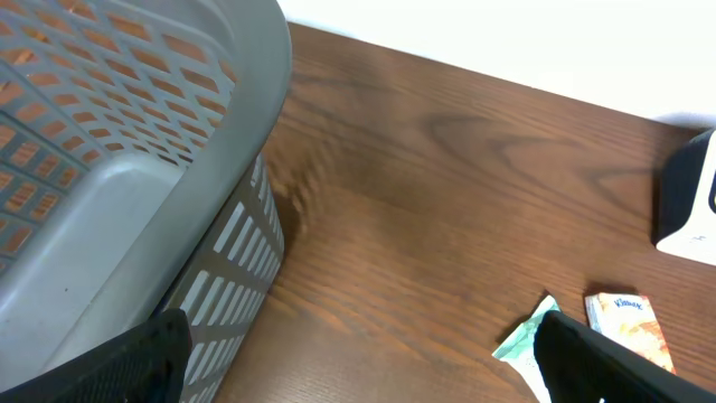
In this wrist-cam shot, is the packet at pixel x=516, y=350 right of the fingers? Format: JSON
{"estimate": true}
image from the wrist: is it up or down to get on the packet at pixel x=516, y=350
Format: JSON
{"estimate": "down"}
